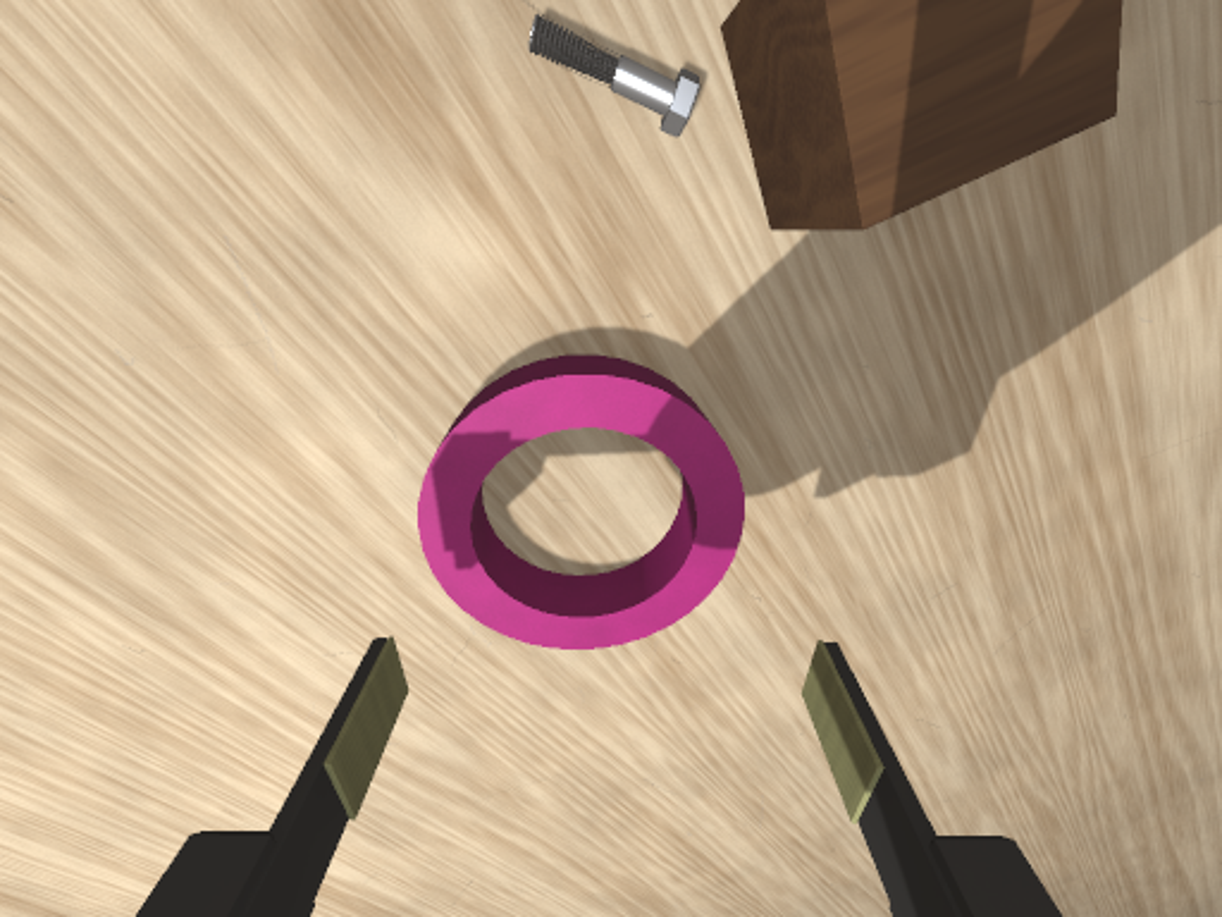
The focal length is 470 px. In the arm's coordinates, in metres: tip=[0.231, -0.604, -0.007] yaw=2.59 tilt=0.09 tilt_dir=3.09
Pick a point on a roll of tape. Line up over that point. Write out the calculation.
Roll of tape: at (562, 595)
Spot straight below the gripper: (593, 524)
Offset right in the picture ≈ -0.013 m
Offset up in the picture ≈ -0.023 m
Picture right, in the arm's axes = (cos(yaw), sin(yaw)) = (cos(2.59), sin(2.59)) = (-0.852, 0.524)
Picture up, in the arm's axes = (-sin(yaw), cos(yaw)) = (-0.524, -0.852)
Move = offset right × picture right + offset up × picture up = -0.013 × (-0.852, 0.524) + (-0.023) × (-0.524, -0.852) = (0.023, 0.013) m
Goal = tip + move = (0.231, -0.604) + (0.023, 0.013) = (0.254, -0.591) m
Distance to move = √(0.023² + 0.013²) = 0.026 m
Lined up before the move (within 0.02 m)? 0.026 ≥ 0.02, so no
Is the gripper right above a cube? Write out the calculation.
Cube: at (910, 96)
Spot straight below the gripper: (593, 524)
Offset right in the picture ≈ 0.058 m
Offset up in the picture ≈ 0.129 m
Picture right, in the arm's axes = (cos(yaw), sin(yaw)) = (cos(2.59), sin(2.59)) = (-0.852, 0.524)
Picture up, in the arm's axes = (-sin(yaw), cos(yaw)) = (-0.524, -0.852)
Move = offset right × picture right + offset up × picture up = 0.058 × (-0.852, 0.524) + 0.129 × (-0.524, -0.852) = (-0.117, -0.080) m
Goal = tip + move = (0.231, -0.604) + (-0.117, -0.080) = (0.114, -0.684) m
Distance to move = √((-0.117)² + (-0.080)²) = 0.142 m
Lined up (within 0.02 m)? 0.142 ≥ 0.02, so no
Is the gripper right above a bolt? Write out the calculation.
Bolt: at (619, 75)
Spot straight below the gripper: (593, 524)
Offset right in the picture ≈ 0.006 m
Offset up in the picture ≈ 0.140 m
Picture right, in the arm's axes = (cos(yaw), sin(yaw)) = (cos(2.59), sin(2.59)) = (-0.852, 0.524)
Picture up, in the arm's axes = (-sin(yaw), cos(yaw)) = (-0.524, -0.852)
Move = offset right × picture right + offset up × picture up = 0.006 × (-0.852, 0.524) + 0.140 × (-0.524, -0.852) = (-0.078, -0.116) m
Goal = tip + move = (0.231, -0.604) + (-0.078, -0.116) = (0.153, -0.720) m
Distance to move = √((-0.078)² + (-0.116)²) = 0.140 m
Lined up (within 0.02 m)? 0.140 ≥ 0.02, so no
